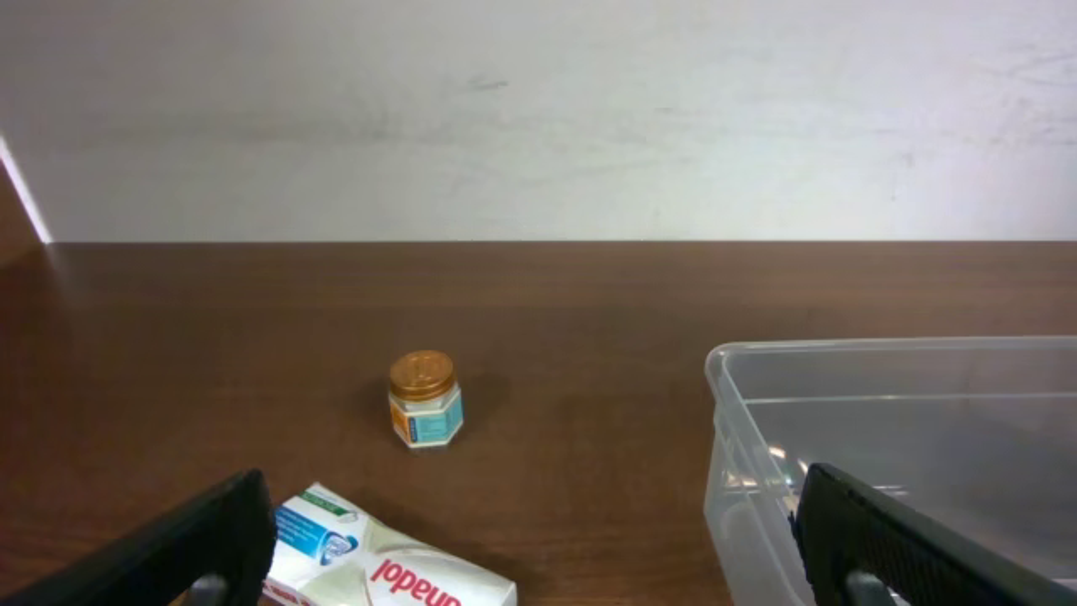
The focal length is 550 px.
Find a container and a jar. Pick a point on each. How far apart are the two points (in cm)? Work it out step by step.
Container: pixel (939, 414), depth ≈ 28.8 cm
Jar: pixel (424, 389), depth ≈ 32.4 cm
Offset across the image ≈ 28.1 cm
Depth offset = 32.4 - 28.8 = 3.6 cm
Distance = √(offset across the image² + depth offset²) = √(28.1² + 3.6²) = 28.3 cm
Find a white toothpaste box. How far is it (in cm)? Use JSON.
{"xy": [349, 563], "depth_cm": 23.8}
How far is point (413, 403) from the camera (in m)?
0.32
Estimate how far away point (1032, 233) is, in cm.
63.1
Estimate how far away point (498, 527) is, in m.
0.29
